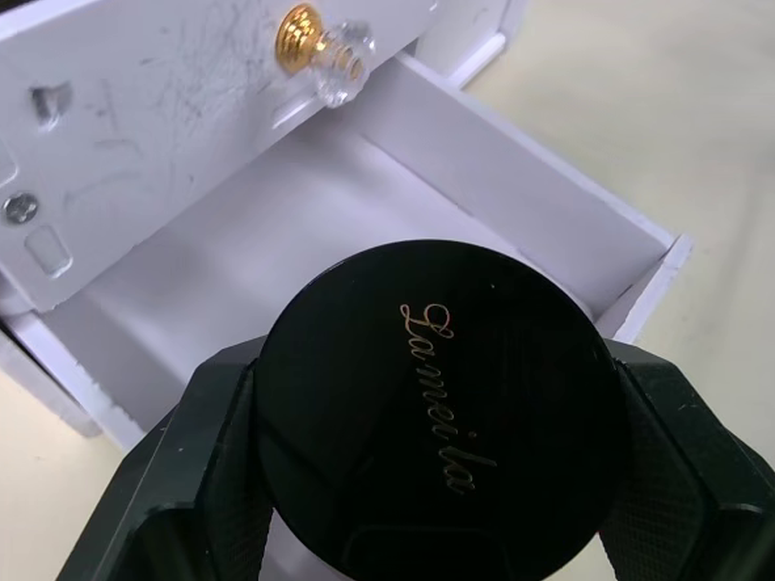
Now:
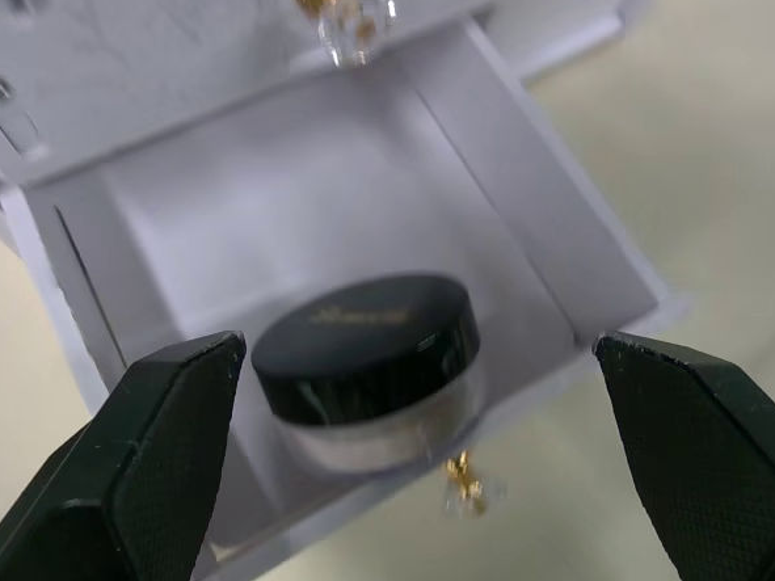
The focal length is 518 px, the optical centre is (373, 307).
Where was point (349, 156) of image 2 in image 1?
[319, 208]
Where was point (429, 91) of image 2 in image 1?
[376, 128]
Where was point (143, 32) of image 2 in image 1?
[153, 118]
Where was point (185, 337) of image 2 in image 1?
hidden
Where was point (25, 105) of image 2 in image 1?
[51, 219]
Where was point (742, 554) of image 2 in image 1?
on the gripper
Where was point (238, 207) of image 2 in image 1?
[232, 285]
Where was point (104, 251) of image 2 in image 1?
[114, 367]
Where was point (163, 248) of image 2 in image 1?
[172, 347]
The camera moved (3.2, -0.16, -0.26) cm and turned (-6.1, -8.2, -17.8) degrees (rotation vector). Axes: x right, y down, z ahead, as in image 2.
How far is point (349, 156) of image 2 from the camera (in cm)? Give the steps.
In image 1: (319, 208)
Lens distortion: small
With the camera's turn undone = (319, 208) rotated by (6.1, 8.2, 17.8) degrees = (434, 150)
Parallax in x = 434 − 349 = 85 px
Pixels from centre = 434 − 373 = 61 px
Depth = (focal length × move right − pixels from centre × move ahead) / parallax = (518 × 3.2 − 61 × (-0.26)) / 85 = (1657.6 − (-15.86)) / 85 = 1673.46 / 85 = 19.7 cm
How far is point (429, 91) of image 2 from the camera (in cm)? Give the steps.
In image 1: (376, 128)
Lens distortion: small
With the camera's turn undone = (376, 128) rotated by (6.1, 8.2, 17.8) degrees = (519, 82)
Parallax in x = 519 − 429 = 90 px
Pixels from centre = 519 − 373 = 146 px
Depth = (focal length × move right − pixels from centre × move ahead) / parallax = (518 × 3.2 − 146 × (-0.26)) / 90 = (1657.6 − (-37.96)) / 90 = 1695.56 / 90 = 18.8 cm
